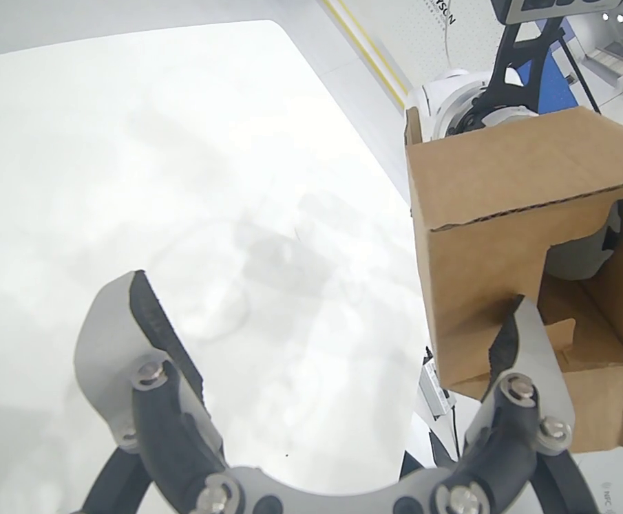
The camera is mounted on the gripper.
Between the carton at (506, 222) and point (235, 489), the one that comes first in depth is point (235, 489).
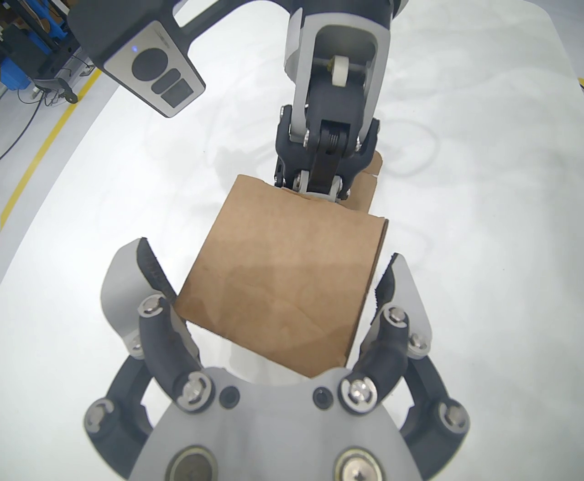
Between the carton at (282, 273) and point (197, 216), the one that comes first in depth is the carton at (282, 273).
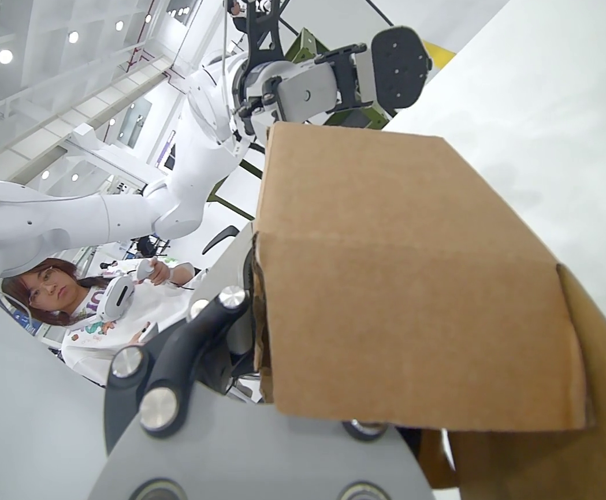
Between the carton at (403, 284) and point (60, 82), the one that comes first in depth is the carton at (403, 284).
